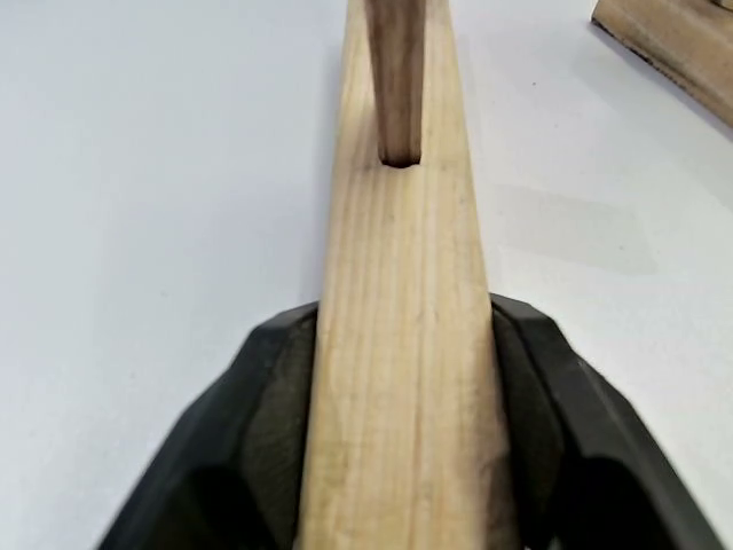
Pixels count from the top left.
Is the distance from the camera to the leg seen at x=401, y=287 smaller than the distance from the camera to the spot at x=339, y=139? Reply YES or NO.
YES.
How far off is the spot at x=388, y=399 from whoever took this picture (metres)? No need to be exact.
Seen from the camera, the spot at x=388, y=399 lies at a depth of 0.07 metres.
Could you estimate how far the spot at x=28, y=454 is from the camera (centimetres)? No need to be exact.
The camera sees the spot at x=28, y=454 at a depth of 9 centimetres.
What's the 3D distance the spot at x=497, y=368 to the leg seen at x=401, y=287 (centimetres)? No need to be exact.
The spot at x=497, y=368 and the leg seen at x=401, y=287 sit about 3 centimetres from each other.
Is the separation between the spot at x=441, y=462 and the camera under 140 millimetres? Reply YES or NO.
YES.
